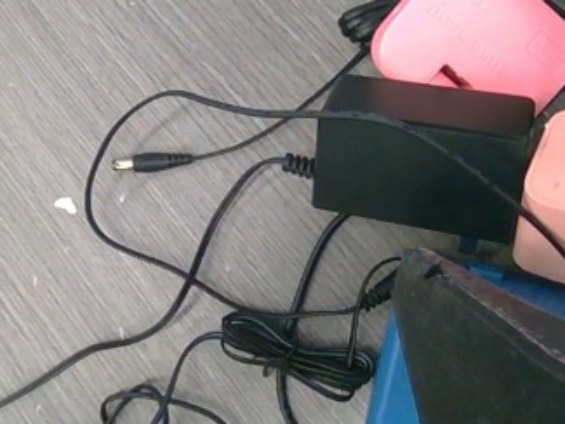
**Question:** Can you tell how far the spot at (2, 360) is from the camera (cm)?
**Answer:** around 33.6 centimetres

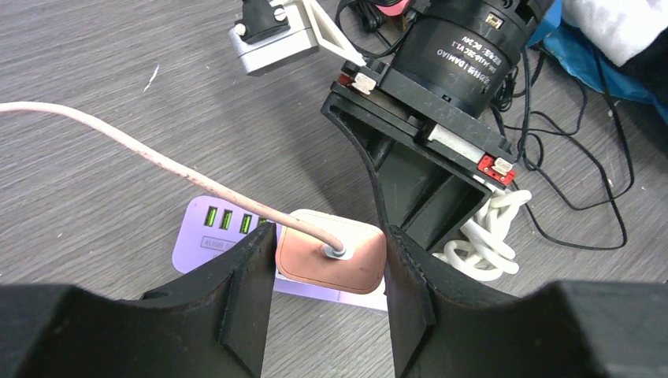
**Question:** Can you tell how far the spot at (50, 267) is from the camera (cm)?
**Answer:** around 21.0 centimetres

